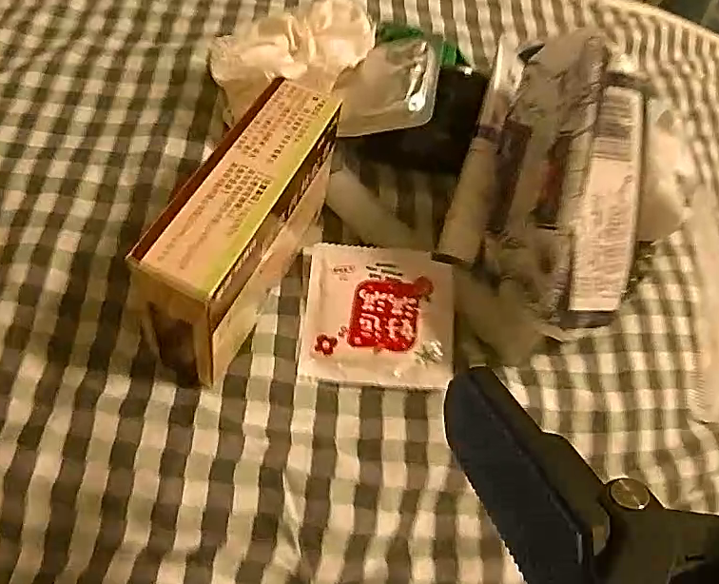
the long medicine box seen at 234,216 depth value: 180 millimeters.
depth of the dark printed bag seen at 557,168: 234 millimeters.
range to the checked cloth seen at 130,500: 191 millimeters.
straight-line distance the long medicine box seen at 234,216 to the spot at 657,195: 213 millimeters.
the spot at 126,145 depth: 262 millimeters.
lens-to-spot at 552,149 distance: 241 millimeters.
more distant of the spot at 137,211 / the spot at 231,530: The spot at 137,211.
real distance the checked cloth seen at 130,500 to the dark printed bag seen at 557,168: 210 millimeters.
